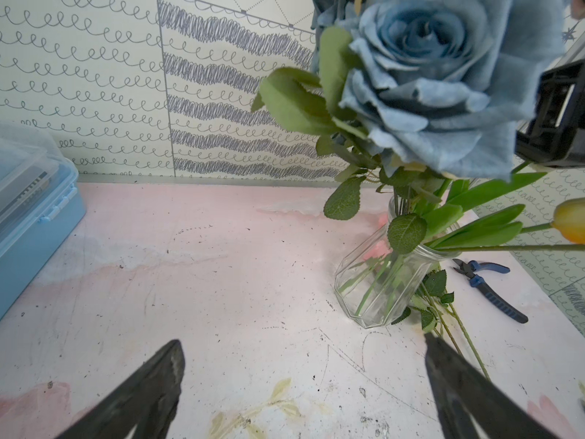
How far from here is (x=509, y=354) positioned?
40.2cm

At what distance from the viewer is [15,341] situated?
27.4 centimetres

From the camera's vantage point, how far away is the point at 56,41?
0.318 metres

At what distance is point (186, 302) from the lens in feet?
1.106

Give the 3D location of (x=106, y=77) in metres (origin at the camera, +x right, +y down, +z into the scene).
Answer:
(-0.261, -0.188, 0.356)

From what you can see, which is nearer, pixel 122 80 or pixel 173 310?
pixel 173 310

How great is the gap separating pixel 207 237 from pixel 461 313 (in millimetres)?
463

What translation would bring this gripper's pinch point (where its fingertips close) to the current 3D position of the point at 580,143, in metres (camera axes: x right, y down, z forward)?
(0.190, -0.096, 0.058)

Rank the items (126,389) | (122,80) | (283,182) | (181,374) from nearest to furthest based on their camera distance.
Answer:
(126,389) → (181,374) → (122,80) → (283,182)

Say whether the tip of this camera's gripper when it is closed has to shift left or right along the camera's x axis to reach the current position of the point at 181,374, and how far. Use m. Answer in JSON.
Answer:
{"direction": "left", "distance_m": 0.048}

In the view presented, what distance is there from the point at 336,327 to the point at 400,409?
11.9 centimetres

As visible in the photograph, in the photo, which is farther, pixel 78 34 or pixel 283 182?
pixel 283 182

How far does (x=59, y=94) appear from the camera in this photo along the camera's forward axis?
1.179 feet

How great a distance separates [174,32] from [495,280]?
0.715m

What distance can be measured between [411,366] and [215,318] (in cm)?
28.5

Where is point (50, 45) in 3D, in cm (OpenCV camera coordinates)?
(-30.2, -20.5, 32.0)

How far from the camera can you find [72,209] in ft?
1.145

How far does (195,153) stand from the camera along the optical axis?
1.544ft

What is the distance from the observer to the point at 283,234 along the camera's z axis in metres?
0.450

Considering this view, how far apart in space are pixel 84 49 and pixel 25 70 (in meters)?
0.080

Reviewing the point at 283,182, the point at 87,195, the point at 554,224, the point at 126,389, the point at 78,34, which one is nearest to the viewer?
the point at 126,389

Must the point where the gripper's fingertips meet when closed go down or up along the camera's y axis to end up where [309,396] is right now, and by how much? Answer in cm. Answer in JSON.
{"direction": "down", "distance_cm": 15.1}

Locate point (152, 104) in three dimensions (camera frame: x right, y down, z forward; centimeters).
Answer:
(-21.8, -16.9, 39.4)

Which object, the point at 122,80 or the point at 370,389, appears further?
the point at 122,80

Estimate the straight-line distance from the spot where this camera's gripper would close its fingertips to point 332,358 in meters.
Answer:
0.274

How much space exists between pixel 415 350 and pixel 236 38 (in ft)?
1.664

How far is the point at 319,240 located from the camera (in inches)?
18.18
